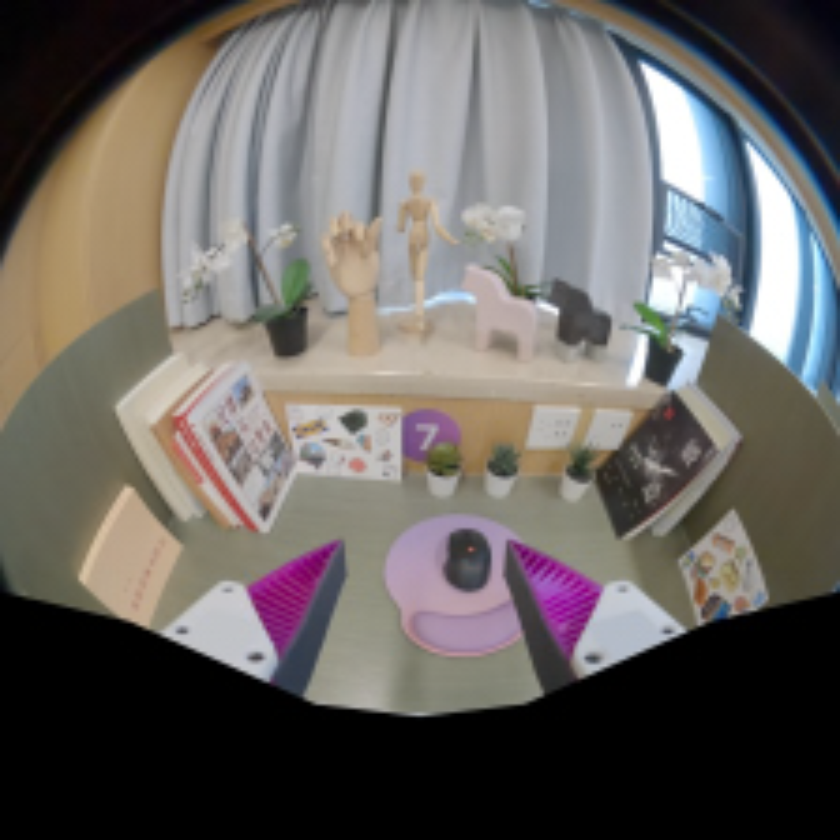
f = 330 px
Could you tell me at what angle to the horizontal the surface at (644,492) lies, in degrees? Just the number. 65
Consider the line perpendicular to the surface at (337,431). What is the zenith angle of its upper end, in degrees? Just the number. 82
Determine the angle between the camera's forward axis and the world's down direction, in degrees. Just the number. 54
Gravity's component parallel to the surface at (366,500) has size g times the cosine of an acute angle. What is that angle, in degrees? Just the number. 90
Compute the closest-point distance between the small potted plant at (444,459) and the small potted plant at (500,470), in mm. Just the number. 43
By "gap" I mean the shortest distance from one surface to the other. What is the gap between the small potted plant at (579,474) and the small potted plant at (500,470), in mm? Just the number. 83
